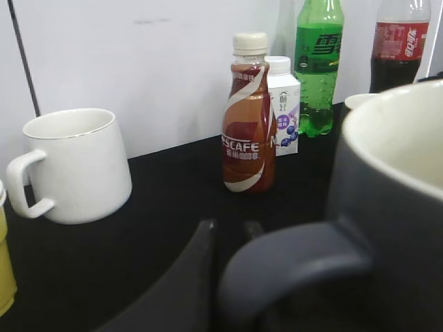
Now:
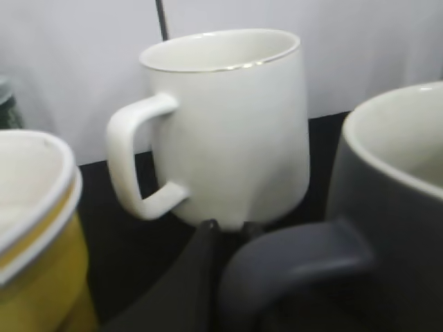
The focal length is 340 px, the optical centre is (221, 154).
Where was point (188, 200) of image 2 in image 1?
[55, 207]
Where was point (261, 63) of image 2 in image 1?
[94, 131]
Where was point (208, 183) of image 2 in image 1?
[67, 196]
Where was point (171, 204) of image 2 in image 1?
[45, 210]
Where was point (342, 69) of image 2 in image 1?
[157, 125]
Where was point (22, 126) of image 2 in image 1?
out of view
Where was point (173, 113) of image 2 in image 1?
[44, 159]
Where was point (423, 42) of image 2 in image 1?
[203, 108]
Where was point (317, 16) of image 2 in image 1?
[136, 96]
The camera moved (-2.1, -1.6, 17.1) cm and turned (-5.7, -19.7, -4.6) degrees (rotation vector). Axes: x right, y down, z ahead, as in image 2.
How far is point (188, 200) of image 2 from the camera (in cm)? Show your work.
Match in image 1: (55, 207)
Lens distortion: small
With the camera's turn undone = (55, 207) rotated by (5.7, 19.7, 4.6) degrees = (182, 161)
Parallax in y = 161 - 200 = -39 px
Pixels from centre = 161 - 154 = 7 px
Depth = (focal length * move down - pixels from centre * move ahead) / parallax = (340 * (-1.6) - 7 * 17.1) / (-39) = (-544 - 119.7) / (-39) = -663.7 / (-39) = 17.0 cm
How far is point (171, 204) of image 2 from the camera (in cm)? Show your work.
Match in image 1: (45, 210)
Lens distortion: small
With the camera's turn undone = (45, 210) rotated by (5.7, 19.7, 4.6) degrees = (174, 163)
Parallax in y = 163 - 204 = -41 px
Pixels from centre = 163 - 154 = 9 px
Depth = (focal length * move down - pixels from centre * move ahead) / parallax = (340 * (-1.6) - 9 * 17.1) / (-41) = (-544 - 153.9) / (-41) = -697.9 / (-41) = 17.0 cm
